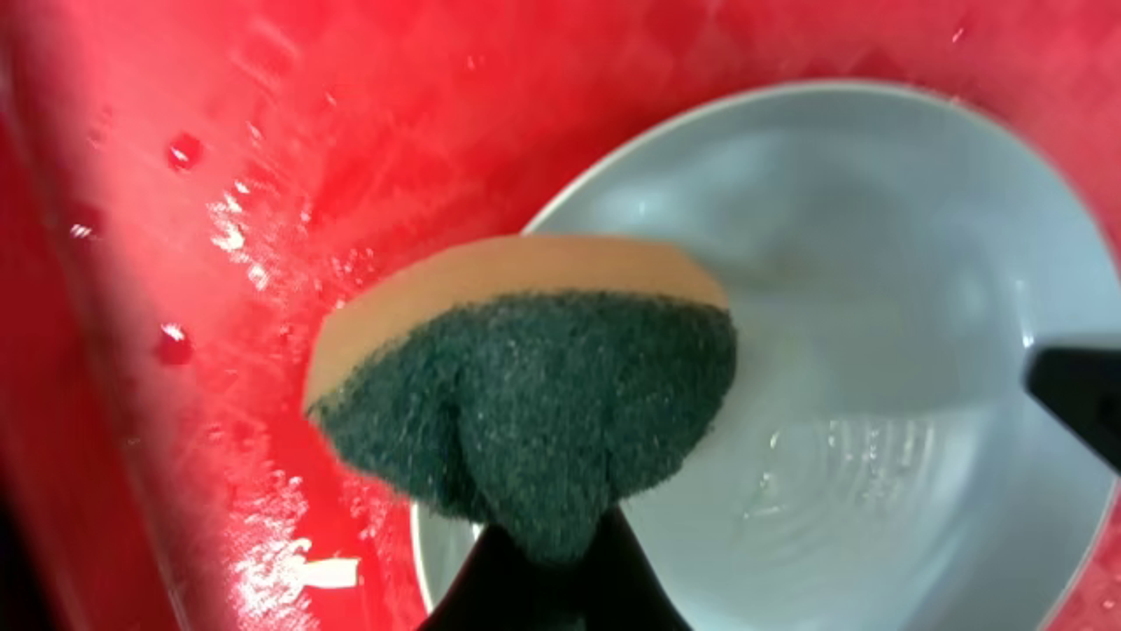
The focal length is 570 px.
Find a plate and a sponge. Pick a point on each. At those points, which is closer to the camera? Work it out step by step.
Plate: pixel (885, 498), depth: about 16.2 cm
Sponge: pixel (519, 377), depth: about 7.2 cm
Comparison: 7.2 < 16.2
Closer to the camera: sponge
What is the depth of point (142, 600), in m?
0.133
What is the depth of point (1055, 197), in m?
0.142
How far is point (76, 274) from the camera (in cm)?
11.9
